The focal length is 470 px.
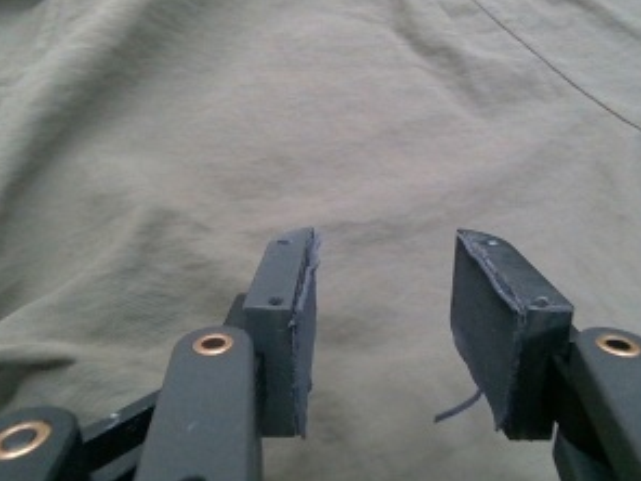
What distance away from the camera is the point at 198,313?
5.57 inches

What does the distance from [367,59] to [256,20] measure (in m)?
0.05

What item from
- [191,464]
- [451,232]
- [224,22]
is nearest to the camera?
[191,464]

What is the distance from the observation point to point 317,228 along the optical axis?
0.16 m

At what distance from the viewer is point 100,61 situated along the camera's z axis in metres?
0.19

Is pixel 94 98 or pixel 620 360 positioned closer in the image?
pixel 620 360

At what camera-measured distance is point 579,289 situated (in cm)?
16.1

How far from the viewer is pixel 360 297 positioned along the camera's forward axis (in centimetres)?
15.0

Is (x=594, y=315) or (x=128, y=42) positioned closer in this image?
(x=594, y=315)

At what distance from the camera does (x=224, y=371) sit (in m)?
0.06

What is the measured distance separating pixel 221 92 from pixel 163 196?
0.06 metres

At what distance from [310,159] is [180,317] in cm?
7.5

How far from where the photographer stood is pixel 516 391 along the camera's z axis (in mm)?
74

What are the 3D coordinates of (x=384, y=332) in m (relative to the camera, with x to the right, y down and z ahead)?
(0.020, 0.028, 0.144)

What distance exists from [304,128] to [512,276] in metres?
0.12

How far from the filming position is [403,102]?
202mm

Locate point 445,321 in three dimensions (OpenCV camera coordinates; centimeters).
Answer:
(4.0, 2.6, 14.8)

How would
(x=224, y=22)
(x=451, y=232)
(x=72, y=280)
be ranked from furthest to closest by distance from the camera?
(x=224, y=22), (x=451, y=232), (x=72, y=280)

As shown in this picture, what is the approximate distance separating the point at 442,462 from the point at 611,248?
0.11 metres

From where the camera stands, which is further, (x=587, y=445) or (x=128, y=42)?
(x=128, y=42)

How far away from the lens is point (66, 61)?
18.9 centimetres

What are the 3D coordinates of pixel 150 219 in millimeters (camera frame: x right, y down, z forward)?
(-55, -7, 157)

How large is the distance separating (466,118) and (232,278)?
0.12 metres
